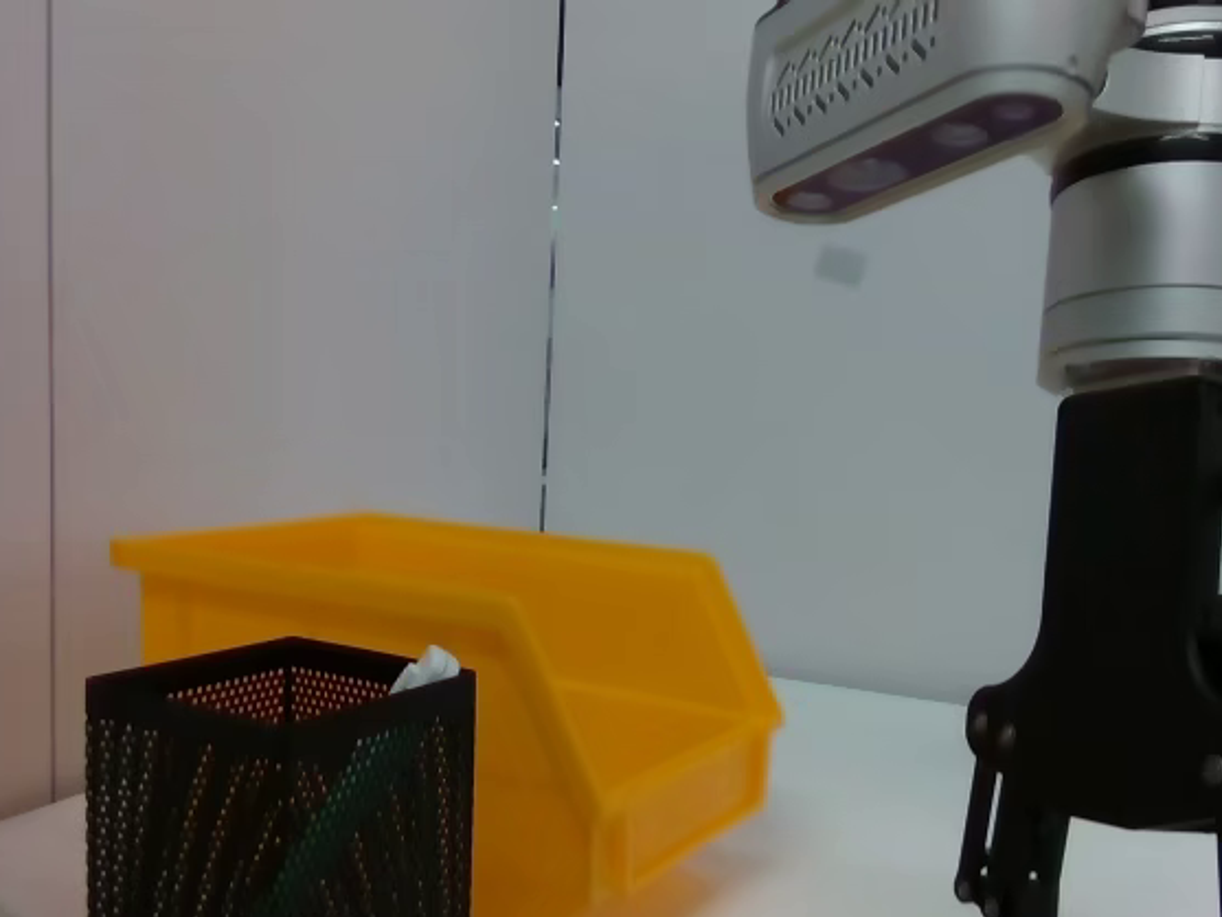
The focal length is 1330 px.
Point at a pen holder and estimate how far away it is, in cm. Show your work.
Position in the image: (277, 806)
Endpoints: (88, 845), (470, 845)
Size in pixels = 470 - 88 = 382 px
Physical size ~ 9.6 cm
Distance = focal length * physical size / size in pixels = 1330 * 9.6 / 382 = 33.4 cm
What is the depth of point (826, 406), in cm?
83.7
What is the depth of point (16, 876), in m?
0.490
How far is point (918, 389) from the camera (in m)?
0.814
